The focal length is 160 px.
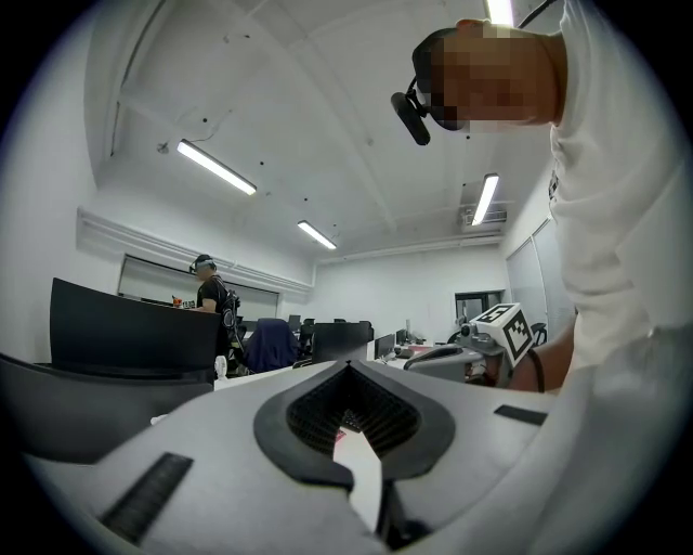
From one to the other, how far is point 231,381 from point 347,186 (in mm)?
3145

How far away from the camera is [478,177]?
2303mm

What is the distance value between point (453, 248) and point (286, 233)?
13.787ft

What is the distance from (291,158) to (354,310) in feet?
11.41

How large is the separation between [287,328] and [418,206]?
3.38 metres

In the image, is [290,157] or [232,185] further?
[232,185]

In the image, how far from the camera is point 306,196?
2.96 m

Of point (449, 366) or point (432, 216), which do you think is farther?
point (432, 216)

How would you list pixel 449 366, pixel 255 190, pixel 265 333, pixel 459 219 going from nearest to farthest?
pixel 449 366 → pixel 265 333 → pixel 255 190 → pixel 459 219

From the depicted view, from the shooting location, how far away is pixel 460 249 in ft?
11.03

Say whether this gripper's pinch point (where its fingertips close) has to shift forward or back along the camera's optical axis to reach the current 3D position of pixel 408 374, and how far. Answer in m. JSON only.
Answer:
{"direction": "back", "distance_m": 0.029}

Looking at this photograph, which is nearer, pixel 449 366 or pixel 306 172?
pixel 449 366

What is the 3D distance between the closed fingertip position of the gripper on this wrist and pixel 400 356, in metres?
2.10

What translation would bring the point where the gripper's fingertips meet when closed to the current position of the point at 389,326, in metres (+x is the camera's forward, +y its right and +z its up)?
(3.511, 0.940, -1.080)

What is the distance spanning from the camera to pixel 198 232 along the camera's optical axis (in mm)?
2394

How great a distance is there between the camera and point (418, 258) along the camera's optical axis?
12.330 ft

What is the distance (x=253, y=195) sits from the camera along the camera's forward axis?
2771 mm

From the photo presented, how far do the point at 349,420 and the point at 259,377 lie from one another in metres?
0.80

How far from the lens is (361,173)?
2.33m

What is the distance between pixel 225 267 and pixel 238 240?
711 mm

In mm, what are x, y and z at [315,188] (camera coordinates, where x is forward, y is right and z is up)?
(2766, -601, 1662)

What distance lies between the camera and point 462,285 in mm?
3184

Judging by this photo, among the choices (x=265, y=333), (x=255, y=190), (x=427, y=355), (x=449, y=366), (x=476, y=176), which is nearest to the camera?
(x=449, y=366)

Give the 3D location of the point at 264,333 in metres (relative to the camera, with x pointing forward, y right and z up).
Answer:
(1.328, -0.746, -0.498)

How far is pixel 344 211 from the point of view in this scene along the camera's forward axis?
3.42 metres

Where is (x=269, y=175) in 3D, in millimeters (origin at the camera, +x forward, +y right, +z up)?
(2392, -1369, 1782)

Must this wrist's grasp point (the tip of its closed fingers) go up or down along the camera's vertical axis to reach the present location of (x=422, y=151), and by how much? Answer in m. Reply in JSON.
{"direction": "up", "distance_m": 1.993}
